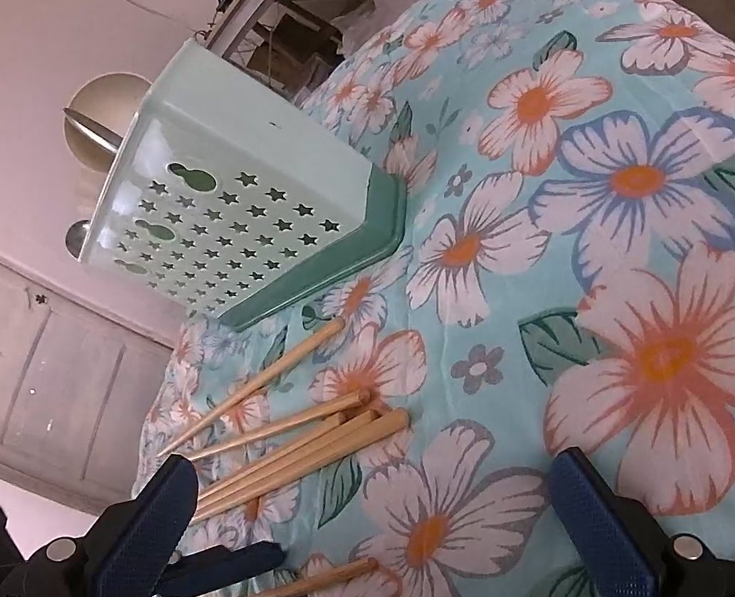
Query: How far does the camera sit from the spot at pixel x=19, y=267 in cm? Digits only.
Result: 139
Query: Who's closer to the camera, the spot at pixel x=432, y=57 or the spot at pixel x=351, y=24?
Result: spot at pixel x=432, y=57
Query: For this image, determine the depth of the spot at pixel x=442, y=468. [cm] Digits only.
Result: 13
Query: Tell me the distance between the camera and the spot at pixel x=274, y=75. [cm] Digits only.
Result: 176
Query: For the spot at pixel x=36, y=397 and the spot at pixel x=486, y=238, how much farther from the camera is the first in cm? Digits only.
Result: 125
